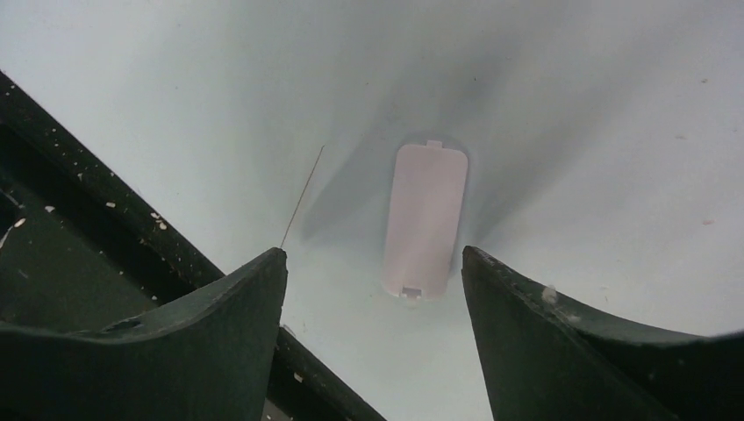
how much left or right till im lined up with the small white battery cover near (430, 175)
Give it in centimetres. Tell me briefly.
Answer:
2.2 cm right, more or less.
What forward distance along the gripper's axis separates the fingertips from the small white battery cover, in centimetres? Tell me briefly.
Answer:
2.4 cm from the fingertips.
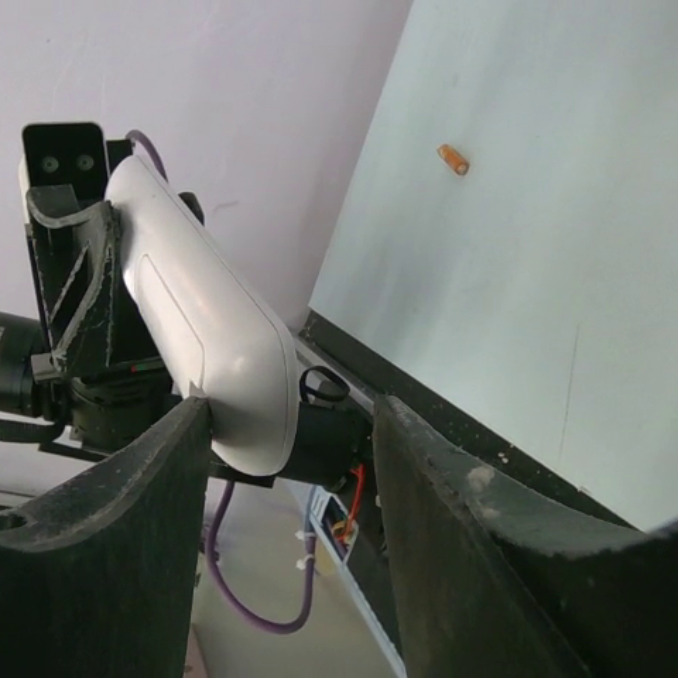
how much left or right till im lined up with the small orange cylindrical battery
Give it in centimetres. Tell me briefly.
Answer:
12.2 cm right, more or less.
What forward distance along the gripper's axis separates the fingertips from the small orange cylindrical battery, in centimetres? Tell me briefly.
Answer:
33.4 cm from the fingertips.
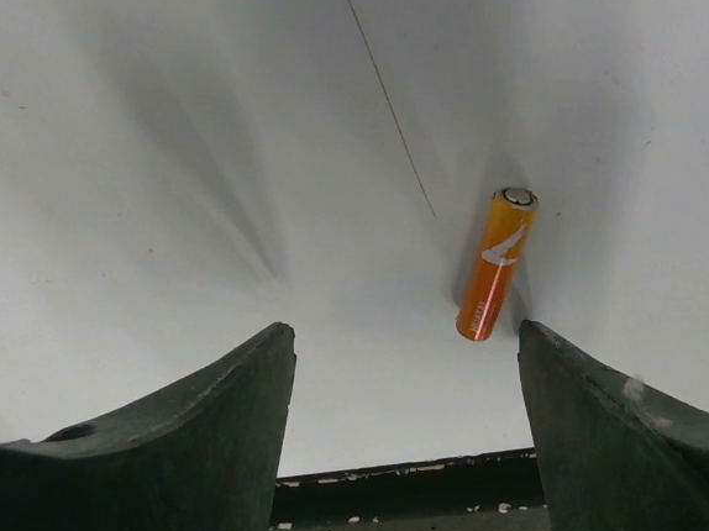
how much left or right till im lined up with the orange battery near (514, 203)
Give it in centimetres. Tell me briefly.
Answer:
2.6 cm right, more or less.
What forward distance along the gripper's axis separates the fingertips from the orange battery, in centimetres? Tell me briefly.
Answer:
1.1 cm from the fingertips.
